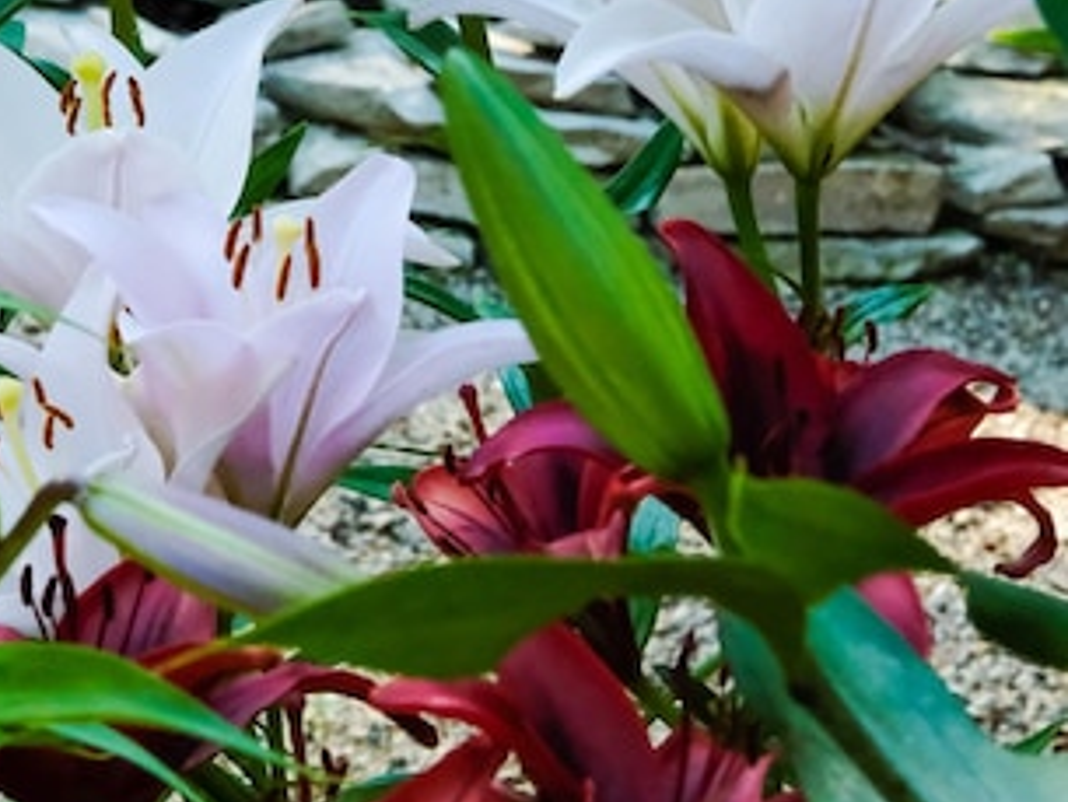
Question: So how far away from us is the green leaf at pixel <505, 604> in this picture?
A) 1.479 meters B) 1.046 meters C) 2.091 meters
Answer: B) 1.046 meters

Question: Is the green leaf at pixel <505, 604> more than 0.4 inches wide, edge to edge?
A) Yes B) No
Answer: A) Yes

